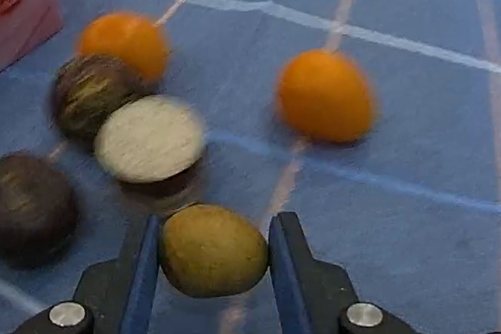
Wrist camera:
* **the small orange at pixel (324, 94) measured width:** 3.9 cm
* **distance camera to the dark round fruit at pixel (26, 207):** 13.7 cm
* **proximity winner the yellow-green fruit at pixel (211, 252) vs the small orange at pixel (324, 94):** The yellow-green fruit
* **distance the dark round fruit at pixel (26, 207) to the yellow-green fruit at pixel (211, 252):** 6.5 cm
